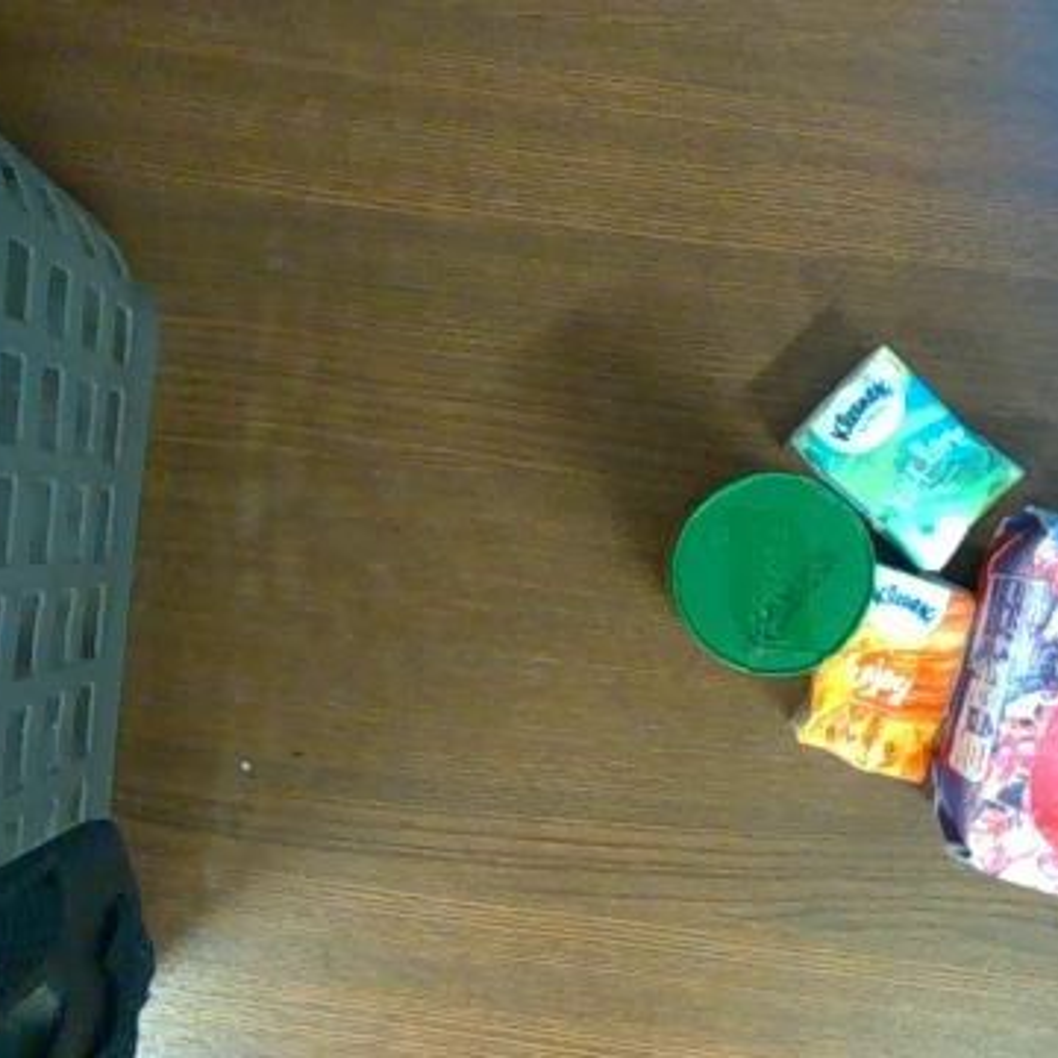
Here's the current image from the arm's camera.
### Centring the green lid horizontally in the frame: does it need to travel right or left?
Left

### Does the teal packet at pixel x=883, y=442 need to be pushed right or left to be horizontally centred in the photo?
Left

### In this gripper camera view, is the green lid too wide to fit between fingers that open to 3 centimeters? Return a boolean.
True

